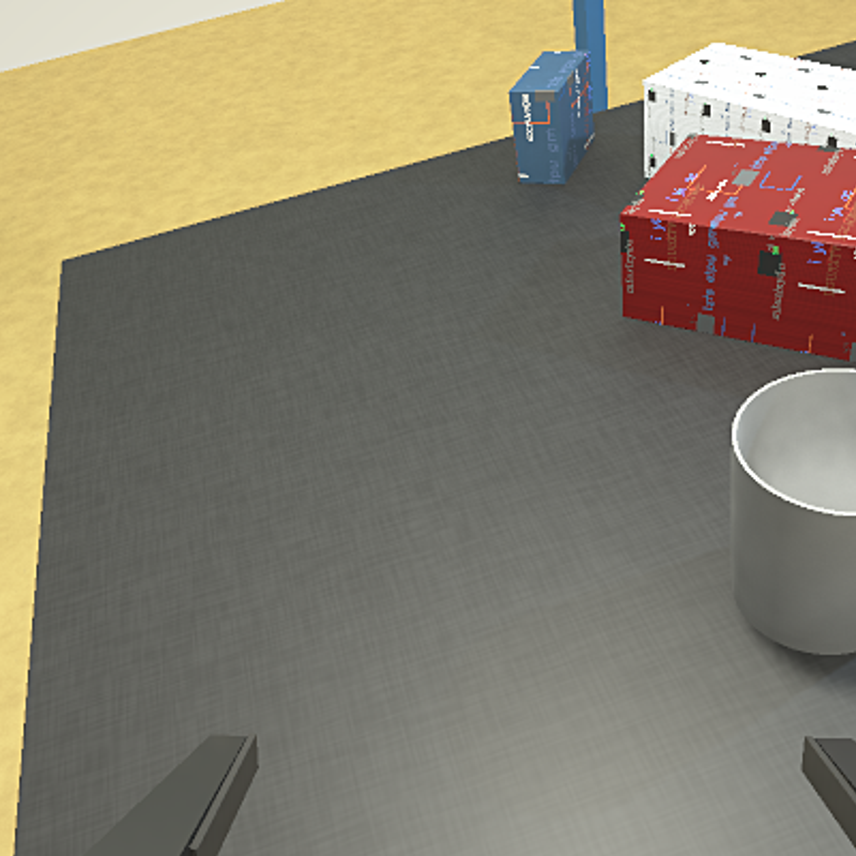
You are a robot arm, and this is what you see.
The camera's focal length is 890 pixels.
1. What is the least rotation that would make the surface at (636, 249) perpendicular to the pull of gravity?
90°
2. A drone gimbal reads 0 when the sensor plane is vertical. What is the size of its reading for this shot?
39°
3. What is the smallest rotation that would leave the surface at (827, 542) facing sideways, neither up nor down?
2°
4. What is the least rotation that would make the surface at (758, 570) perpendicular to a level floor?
3°
